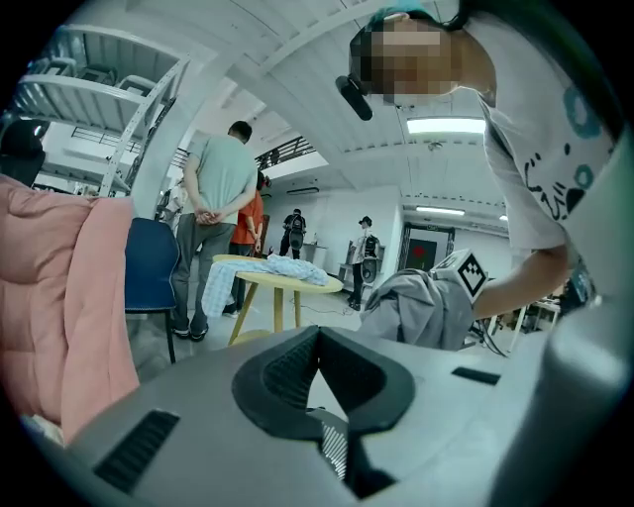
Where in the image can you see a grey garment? (421, 307)
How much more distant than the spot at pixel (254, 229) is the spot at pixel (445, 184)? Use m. Just about 1.133 m.
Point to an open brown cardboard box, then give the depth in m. No open brown cardboard box in view, so I can't say.
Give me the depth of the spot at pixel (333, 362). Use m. I'd say 0.089 m.
